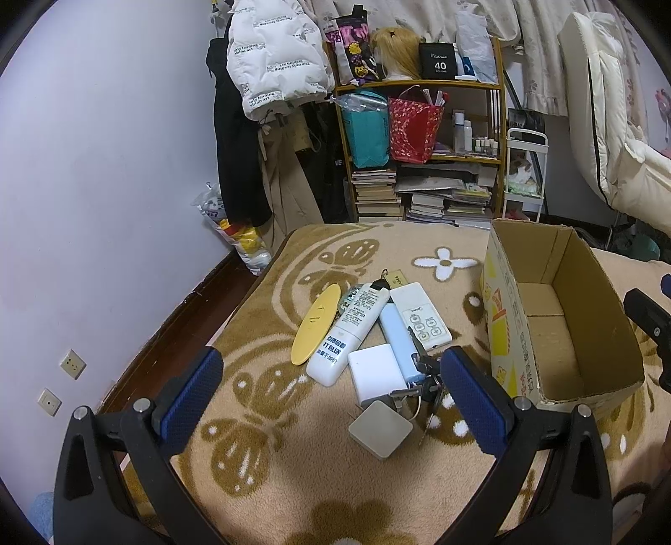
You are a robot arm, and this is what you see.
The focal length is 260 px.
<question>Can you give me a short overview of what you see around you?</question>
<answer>I see a bedroom with a bed covered by a tan and brown patterned blanket, where a cluster of small items and an open cardboard box are resting. Behind the bed is a shelf holding bags, bottles and stacks of papers or books. Clothes hang beside the shelf, including a white puffy jacket.</answer>
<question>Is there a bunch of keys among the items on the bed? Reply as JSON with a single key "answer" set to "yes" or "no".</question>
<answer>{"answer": "yes"}</answer>
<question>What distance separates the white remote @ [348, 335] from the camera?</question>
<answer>0.302 m</answer>
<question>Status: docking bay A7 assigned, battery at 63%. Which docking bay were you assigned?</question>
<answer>Bay A7</answer>
